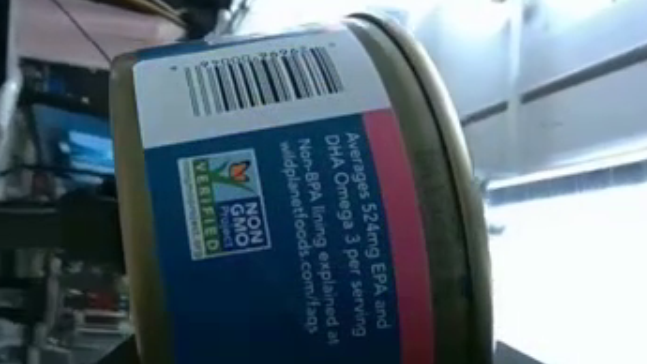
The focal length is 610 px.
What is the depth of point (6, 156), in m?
0.99
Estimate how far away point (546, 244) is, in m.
2.53
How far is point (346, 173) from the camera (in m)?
0.08
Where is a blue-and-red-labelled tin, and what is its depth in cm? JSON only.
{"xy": [287, 248], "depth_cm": 7.8}
